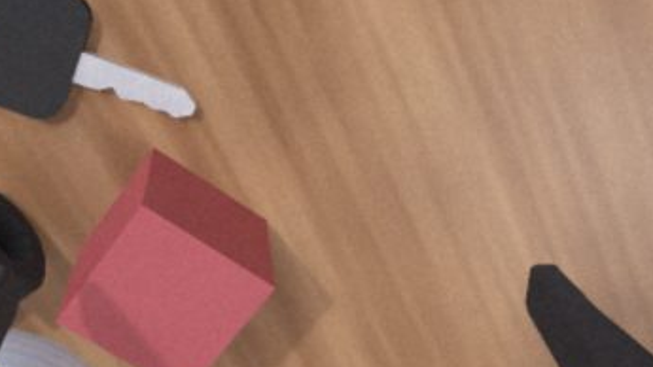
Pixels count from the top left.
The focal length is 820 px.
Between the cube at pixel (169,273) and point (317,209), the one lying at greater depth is point (317,209).
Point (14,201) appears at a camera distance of 0.165m.
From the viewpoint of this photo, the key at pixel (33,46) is 0.150m away.
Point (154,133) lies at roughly 0.163m from the camera.
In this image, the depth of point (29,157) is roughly 0.162m.
